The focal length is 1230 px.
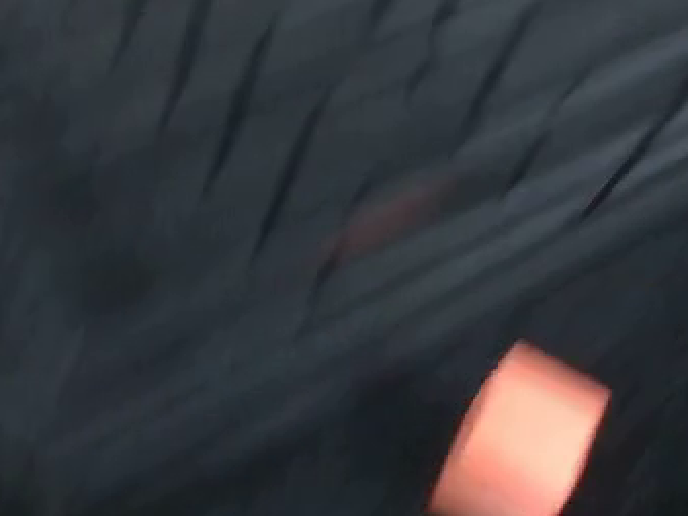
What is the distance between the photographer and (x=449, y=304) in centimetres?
49.0

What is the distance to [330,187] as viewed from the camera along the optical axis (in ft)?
1.671

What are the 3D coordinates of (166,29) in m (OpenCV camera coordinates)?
(-0.076, -0.098, 0.531)

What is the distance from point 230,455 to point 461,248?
0.442ft

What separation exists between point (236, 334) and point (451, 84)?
0.165 m

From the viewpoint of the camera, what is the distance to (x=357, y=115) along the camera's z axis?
533mm

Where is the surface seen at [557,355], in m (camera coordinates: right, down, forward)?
(0.084, 0.038, 0.481)

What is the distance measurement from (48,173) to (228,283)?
0.271 feet

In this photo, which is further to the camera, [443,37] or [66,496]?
[443,37]

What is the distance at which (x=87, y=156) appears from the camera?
0.492 meters

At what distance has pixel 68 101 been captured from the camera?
0.502 metres

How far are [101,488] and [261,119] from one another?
0.573 feet

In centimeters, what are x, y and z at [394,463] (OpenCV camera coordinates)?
(1.8, 7.4, 44.6)

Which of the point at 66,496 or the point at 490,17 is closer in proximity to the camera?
the point at 66,496

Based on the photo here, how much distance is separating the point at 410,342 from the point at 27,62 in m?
0.193

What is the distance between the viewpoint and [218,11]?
0.543 meters

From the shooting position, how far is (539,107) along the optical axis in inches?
21.99

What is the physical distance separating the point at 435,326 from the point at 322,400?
0.187 feet

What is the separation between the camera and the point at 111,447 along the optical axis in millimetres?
428

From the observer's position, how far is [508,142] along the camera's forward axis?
1.792ft
